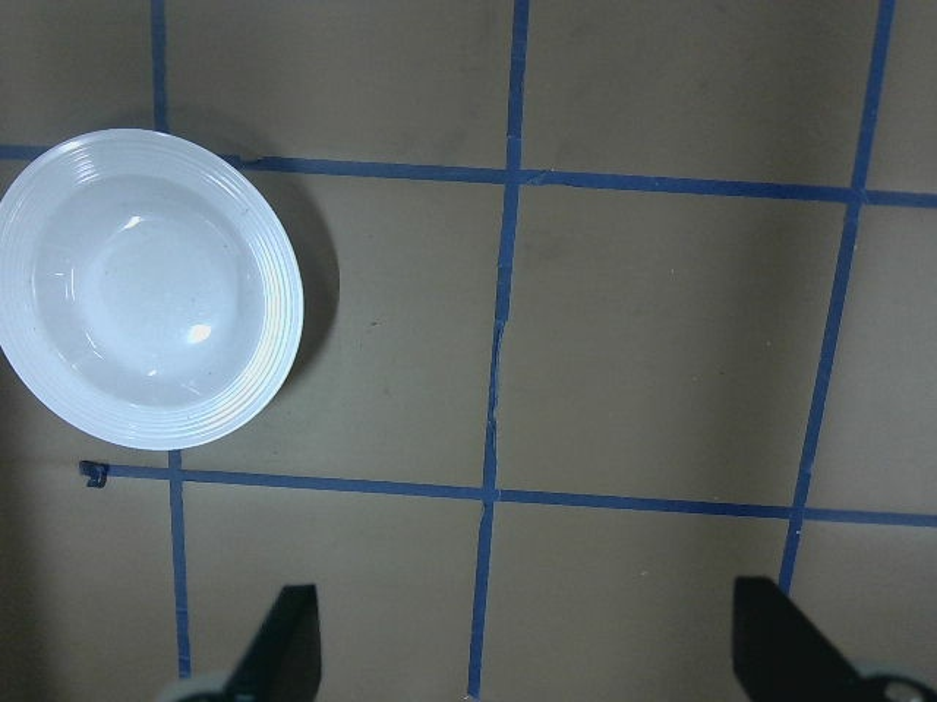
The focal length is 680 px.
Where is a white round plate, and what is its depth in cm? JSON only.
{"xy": [151, 285], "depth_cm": 49.6}
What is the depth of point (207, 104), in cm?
47.0
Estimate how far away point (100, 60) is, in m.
0.466
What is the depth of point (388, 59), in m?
0.460
